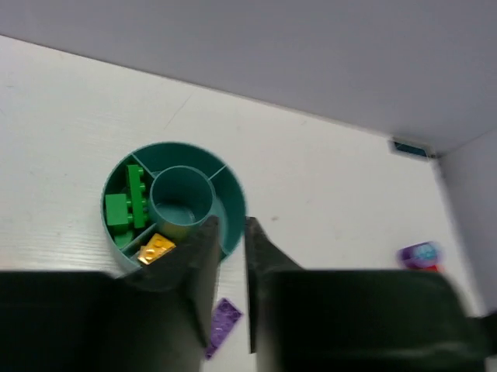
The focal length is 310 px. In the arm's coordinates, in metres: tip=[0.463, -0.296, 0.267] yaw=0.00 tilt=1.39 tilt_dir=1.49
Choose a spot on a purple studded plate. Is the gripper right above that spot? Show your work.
Purple studded plate: at (227, 315)
Where the gripper would land: (157, 296)
Error right in the image ≈ 0.080 m
Error up in the image ≈ -0.021 m
Image right, in the arm's axes = (cos(yaw), sin(yaw)) = (cos(0.00), sin(0.00)) = (1.000, 0.000)
Image up, in the arm's axes = (-sin(yaw), cos(yaw)) = (0.000, 1.000)
Move = error right * image right + error up * image up = 0.080 * (1.000, 0.000) + (-0.021) * (0.000, 1.000) = (0.080, -0.021) m
Target = tip + move = (0.463, -0.296) + (0.080, -0.021) = (0.543, -0.317) m
Distance to move = sqrt(0.080^2 + (-0.021)^2) = 0.083 m
Lined up (within 0.02 m)? 0.083 >= 0.02, so no
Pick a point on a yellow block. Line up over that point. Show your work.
Yellow block: at (159, 244)
Where the gripper would land: (157, 296)
Error right in the image ≈ -0.015 m
Error up in the image ≈ 0.037 m
Image right, in the arm's axes = (cos(yaw), sin(yaw)) = (cos(0.00), sin(0.00)) = (1.000, 0.000)
Image up, in the arm's axes = (-sin(yaw), cos(yaw)) = (0.000, 1.000)
Move = error right * image right + error up * image up = -0.015 * (1.000, 0.000) + 0.037 * (0.000, 1.000) = (-0.015, 0.037) m
Target = tip + move = (0.463, -0.296) + (-0.015, 0.037) = (0.448, -0.259) m
Distance to move = sqrt((-0.015)^2 + 0.037^2) = 0.040 m
Lined up to begin with (within 0.02 m)? 0.040 >= 0.02, so no
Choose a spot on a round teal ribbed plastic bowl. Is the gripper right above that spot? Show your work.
Round teal ribbed plastic bowl: at (154, 158)
Where the gripper would land: (157, 296)
Error right in the image ≈ -0.033 m
Error up in the image ≈ 0.138 m
Image right, in the arm's axes = (cos(yaw), sin(yaw)) = (cos(0.00), sin(0.00)) = (1.000, 0.000)
Image up, in the arm's axes = (-sin(yaw), cos(yaw)) = (0.000, 1.000)
Move = error right * image right + error up * image up = -0.033 * (1.000, 0.000) + 0.138 * (0.000, 1.000) = (-0.033, 0.138) m
Target = tip + move = (0.463, -0.296) + (-0.033, 0.138) = (0.430, -0.158) m
Distance to move = sqrt((-0.033)^2 + 0.138^2) = 0.142 m
Lined up (within 0.02 m)? 0.142 >= 0.02, so no
